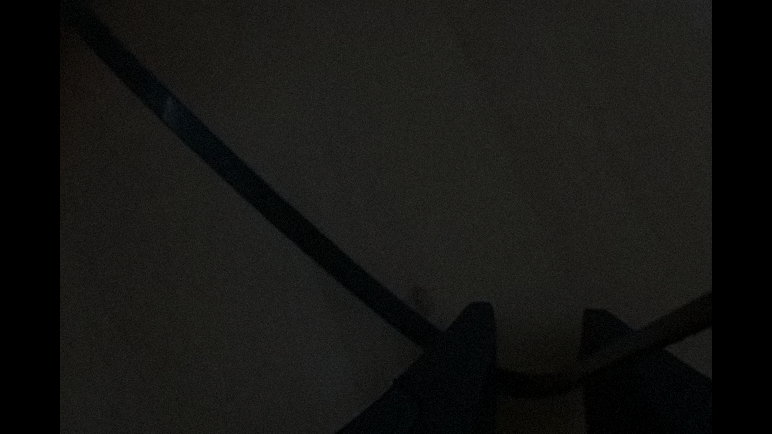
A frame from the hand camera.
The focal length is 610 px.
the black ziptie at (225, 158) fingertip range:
6.9cm
